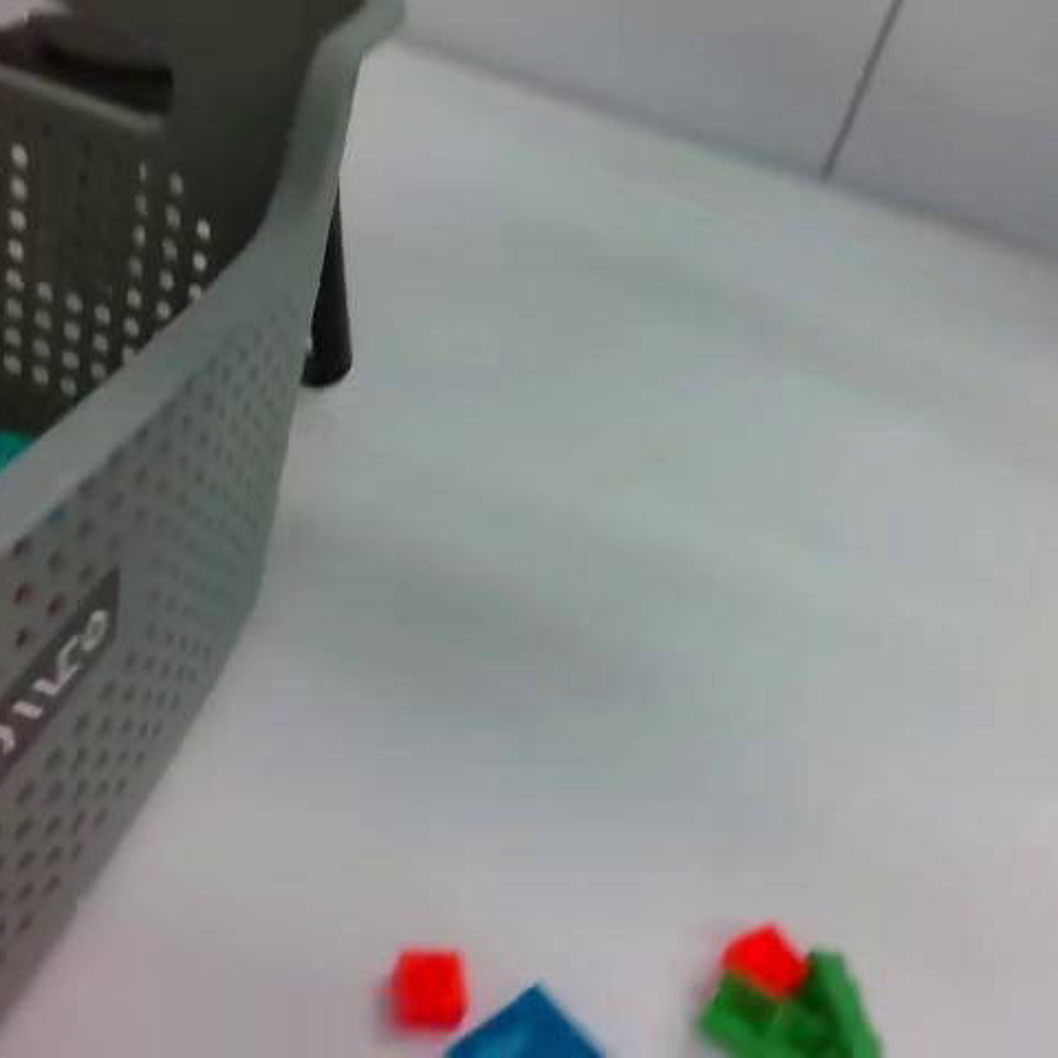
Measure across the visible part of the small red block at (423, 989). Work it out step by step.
Real span ≈ 1.7 cm
Opposite edges: (393, 989), (466, 989)
Apparent span = 466 − 393 = 73 px
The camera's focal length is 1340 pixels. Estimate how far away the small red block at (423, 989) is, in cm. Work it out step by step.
Distance from the camera = focal length × real span / apparent span = 1340 × 1.7 / 73 = 31.2 cm
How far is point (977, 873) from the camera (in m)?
0.404
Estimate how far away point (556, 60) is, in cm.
85.9
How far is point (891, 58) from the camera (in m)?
0.804
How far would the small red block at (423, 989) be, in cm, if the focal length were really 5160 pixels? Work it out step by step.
Distance from the camera = focal length × real span / apparent span = 5160 × 1.7 / 73 = 120.2 cm
